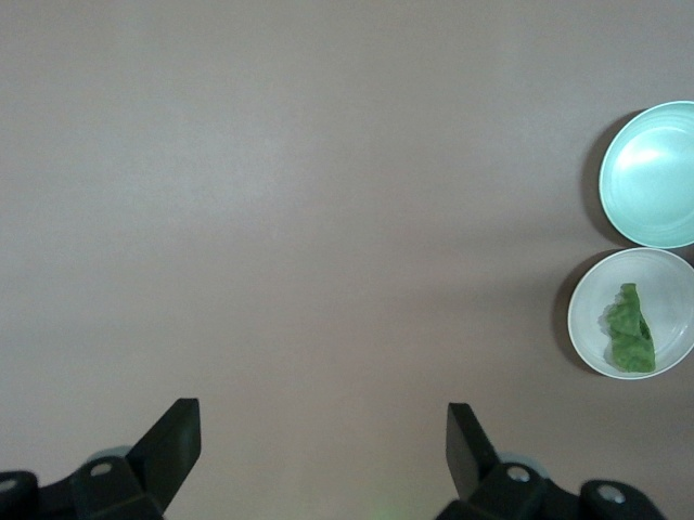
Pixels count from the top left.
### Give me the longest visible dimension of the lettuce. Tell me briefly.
Somewhere around 123 mm.

